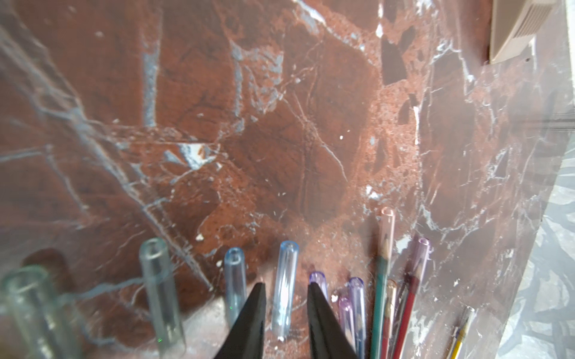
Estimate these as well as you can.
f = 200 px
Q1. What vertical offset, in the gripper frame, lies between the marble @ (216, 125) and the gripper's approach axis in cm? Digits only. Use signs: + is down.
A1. -6.9

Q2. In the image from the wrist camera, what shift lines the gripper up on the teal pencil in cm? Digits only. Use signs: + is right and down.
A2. (7.4, -0.1)

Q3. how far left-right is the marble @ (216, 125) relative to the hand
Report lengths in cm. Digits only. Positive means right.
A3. -2.8

